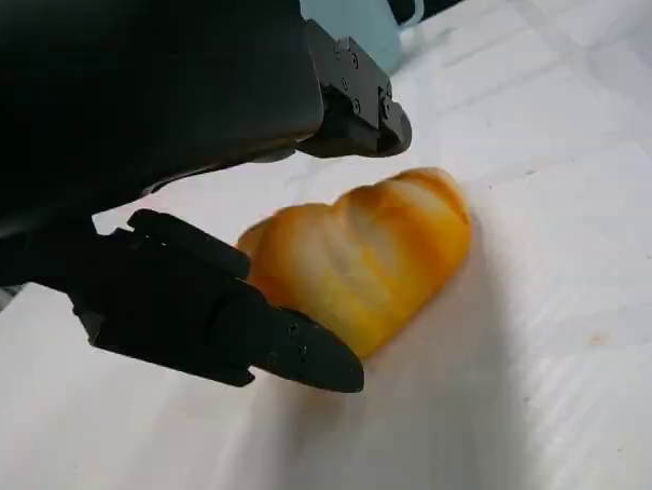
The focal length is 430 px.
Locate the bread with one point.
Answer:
(357, 258)

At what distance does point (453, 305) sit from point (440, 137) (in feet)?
0.450

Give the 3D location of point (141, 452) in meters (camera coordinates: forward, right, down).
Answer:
(0.185, -0.081, 0.091)

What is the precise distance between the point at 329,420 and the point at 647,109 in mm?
190

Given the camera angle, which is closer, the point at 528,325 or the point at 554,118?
the point at 528,325

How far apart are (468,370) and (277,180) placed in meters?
0.247

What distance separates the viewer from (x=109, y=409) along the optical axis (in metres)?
0.224

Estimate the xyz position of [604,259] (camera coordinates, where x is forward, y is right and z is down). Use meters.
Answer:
(0.139, 0.092, 0.005)

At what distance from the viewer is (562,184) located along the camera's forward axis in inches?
6.92

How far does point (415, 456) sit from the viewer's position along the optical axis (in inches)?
4.84

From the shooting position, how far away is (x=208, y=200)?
39.9 centimetres

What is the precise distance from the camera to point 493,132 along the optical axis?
0.760 ft

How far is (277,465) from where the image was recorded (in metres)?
0.144

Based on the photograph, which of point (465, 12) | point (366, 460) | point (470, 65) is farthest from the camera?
point (465, 12)

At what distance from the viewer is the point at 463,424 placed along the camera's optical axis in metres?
0.122

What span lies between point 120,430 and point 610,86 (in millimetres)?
296

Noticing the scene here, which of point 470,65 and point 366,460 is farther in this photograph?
point 470,65

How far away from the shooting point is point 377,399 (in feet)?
0.472
